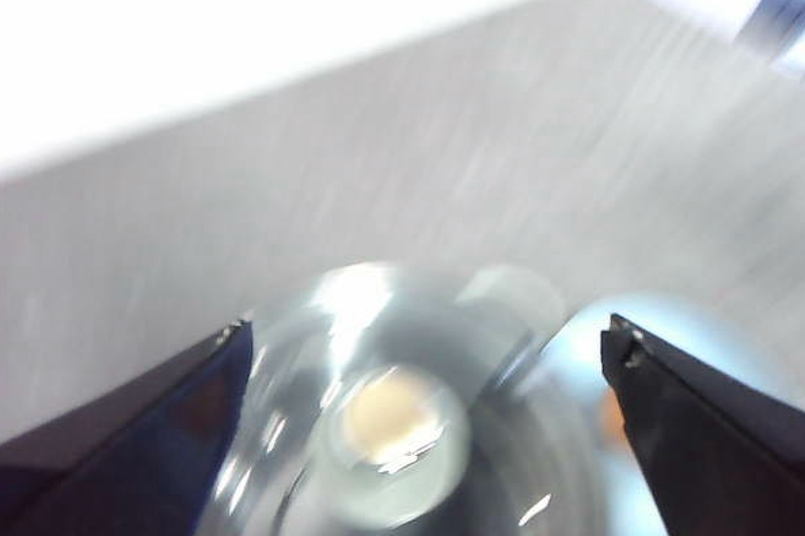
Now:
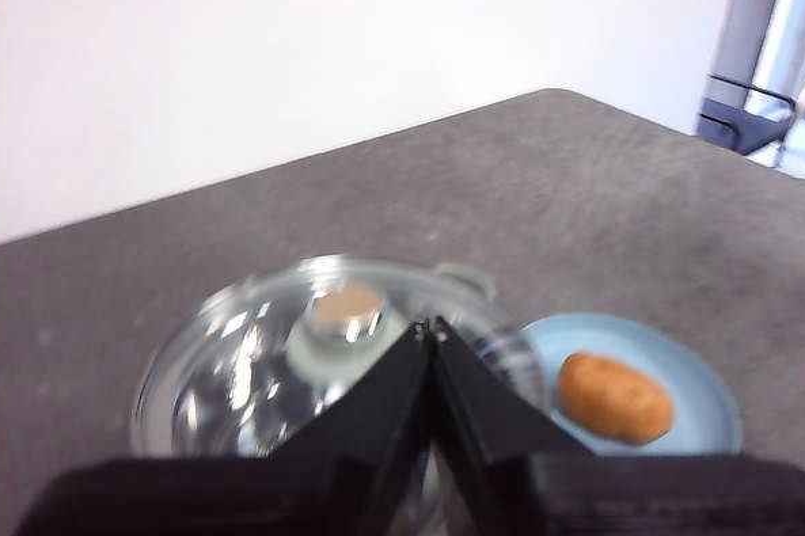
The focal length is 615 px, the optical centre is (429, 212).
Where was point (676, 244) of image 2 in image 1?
[742, 201]
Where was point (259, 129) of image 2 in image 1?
[263, 40]
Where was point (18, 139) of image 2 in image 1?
out of view
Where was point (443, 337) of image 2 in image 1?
on the gripper
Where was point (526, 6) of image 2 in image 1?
out of view
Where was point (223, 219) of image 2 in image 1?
[225, 155]
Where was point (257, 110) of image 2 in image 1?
[259, 17]
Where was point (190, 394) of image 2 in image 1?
hidden
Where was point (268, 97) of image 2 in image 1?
[272, 1]
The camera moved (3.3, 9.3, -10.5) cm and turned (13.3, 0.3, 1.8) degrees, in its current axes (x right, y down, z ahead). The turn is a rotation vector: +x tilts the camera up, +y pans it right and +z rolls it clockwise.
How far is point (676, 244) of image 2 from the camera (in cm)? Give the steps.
In image 1: (742, 201)
Lens distortion: small
Without the rotation = (742, 201) rotated by (-13.3, -0.3, -1.8) degrees = (746, 336)
Parallax in y = 336 - 244 = 92 px
Pixels from centre = 336 - 212 = 124 px
Depth = (focal length * move down - pixels from centre * move ahead) / parallax = (615 * 9.3 - 124 * (-10.5)) / 92 = (5719.5 - (-1302)) / 92 = 7021.5 / 92 = 76.3 cm
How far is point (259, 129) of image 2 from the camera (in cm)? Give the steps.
In image 1: (263, 40)
Lens distortion: small
Without the rotation = (263, 40) rotated by (-13.3, -0.3, -1.8) degrees = (263, 192)
Parallax in y = 192 - 129 = 63 px
Pixels from centre = 192 - 212 = -20 px
Depth = (focal length * move down - pixels from centre * move ahead) / parallax = (615 * 9.3 - (-20) * (-10.5)) / 63 = (5719.5 - 210) / 63 = 5509.5 / 63 = 87.5 cm
